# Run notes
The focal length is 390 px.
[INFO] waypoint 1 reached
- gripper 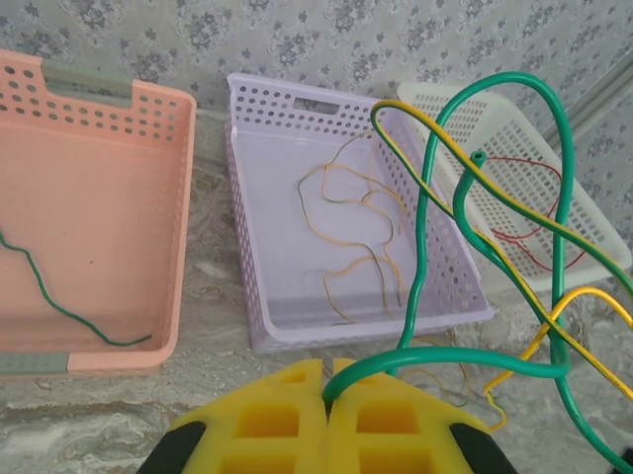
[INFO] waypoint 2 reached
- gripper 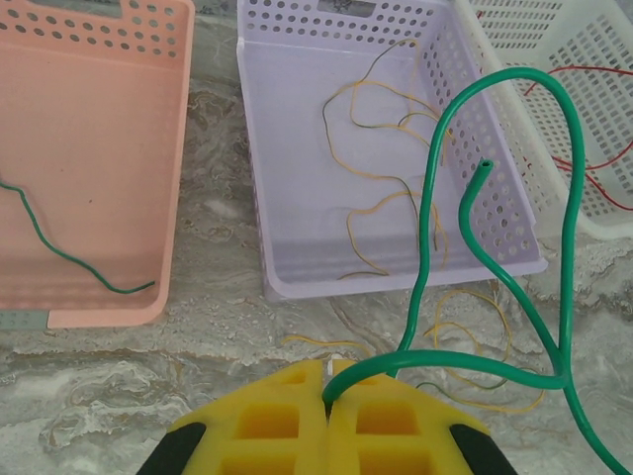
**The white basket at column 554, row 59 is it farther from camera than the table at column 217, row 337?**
Yes

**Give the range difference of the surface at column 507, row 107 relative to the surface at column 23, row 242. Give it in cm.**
7.8 cm

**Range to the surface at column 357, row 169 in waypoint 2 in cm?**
42.4 cm

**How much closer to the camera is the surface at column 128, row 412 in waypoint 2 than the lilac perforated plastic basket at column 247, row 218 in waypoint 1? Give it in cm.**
7.0 cm

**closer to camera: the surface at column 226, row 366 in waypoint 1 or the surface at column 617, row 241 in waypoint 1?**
The surface at column 226, row 366 in waypoint 1

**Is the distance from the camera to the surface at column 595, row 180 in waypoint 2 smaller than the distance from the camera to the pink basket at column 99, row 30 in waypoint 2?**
No

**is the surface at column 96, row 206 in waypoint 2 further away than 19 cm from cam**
Yes

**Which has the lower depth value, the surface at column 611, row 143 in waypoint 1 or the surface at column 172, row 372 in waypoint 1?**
The surface at column 172, row 372 in waypoint 1

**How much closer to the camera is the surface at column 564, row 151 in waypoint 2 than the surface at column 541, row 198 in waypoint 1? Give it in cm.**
10.3 cm

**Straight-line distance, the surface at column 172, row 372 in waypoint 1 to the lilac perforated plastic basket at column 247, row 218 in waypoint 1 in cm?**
15.1 cm

